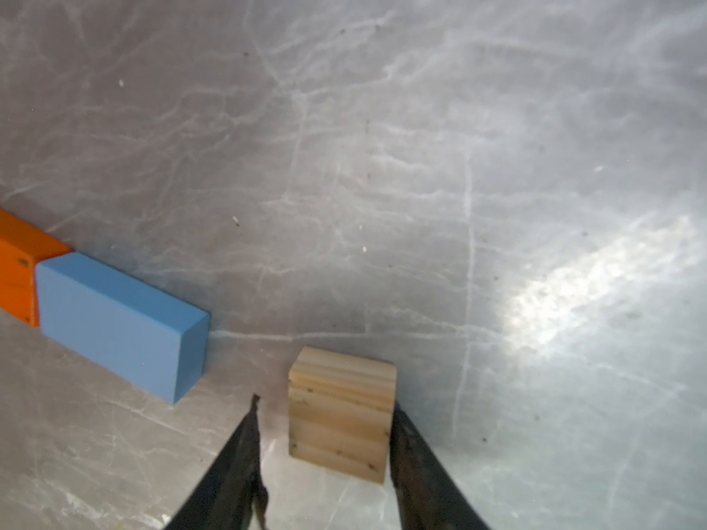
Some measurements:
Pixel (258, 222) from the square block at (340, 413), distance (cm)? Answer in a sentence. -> That's roughly 5.8 cm.
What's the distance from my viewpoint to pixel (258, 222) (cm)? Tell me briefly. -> Roughly 8.9 cm from the viewpoint.
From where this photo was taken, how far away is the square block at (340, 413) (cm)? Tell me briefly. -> Around 8.5 cm.
